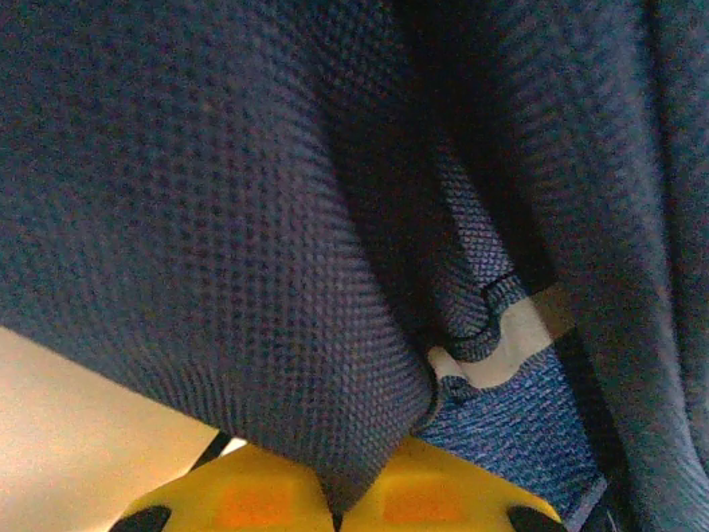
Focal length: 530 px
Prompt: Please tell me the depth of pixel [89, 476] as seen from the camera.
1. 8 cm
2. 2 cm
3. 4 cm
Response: 1

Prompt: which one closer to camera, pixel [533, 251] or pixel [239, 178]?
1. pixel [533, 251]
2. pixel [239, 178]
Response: 2

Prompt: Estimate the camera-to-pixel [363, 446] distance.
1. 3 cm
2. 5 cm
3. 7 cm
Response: 3

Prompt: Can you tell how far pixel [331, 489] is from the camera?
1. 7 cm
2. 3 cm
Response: 1

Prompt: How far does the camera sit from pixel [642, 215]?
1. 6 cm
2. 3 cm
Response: 1

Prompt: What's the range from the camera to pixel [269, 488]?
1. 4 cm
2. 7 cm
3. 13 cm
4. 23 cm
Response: 2

